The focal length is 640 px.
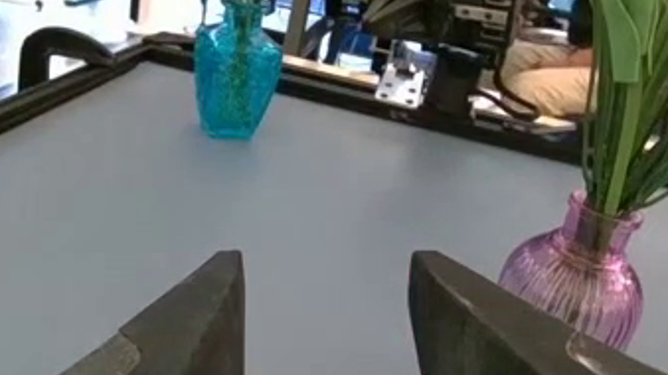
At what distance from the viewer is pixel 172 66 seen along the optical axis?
77.8cm

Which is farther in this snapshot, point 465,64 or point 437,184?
point 465,64

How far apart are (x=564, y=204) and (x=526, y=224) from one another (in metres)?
0.077

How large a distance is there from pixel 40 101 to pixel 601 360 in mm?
587

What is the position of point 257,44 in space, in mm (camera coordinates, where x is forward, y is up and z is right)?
(575, 130, -70)

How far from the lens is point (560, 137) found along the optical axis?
754 millimetres

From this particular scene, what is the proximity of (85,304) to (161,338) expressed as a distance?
30.2 cm

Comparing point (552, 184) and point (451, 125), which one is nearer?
point (552, 184)

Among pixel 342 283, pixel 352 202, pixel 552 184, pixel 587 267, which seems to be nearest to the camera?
pixel 587 267

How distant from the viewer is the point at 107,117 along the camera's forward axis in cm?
58.8

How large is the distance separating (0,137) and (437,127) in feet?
1.528

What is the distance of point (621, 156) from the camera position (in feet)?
0.884

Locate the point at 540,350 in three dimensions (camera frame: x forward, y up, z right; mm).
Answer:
(73, -18, 22)

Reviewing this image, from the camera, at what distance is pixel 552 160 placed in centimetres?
74.2

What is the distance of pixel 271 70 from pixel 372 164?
0.133 m

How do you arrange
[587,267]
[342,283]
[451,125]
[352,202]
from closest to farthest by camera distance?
[587,267] < [342,283] < [352,202] < [451,125]

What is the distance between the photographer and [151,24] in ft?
12.763

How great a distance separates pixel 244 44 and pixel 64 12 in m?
4.046

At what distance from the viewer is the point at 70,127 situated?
552 millimetres

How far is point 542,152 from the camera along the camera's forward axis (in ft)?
2.458

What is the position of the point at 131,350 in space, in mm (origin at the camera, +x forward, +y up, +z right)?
(69, -18, -22)

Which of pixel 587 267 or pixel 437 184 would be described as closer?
pixel 587 267

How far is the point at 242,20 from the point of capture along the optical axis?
56.9cm
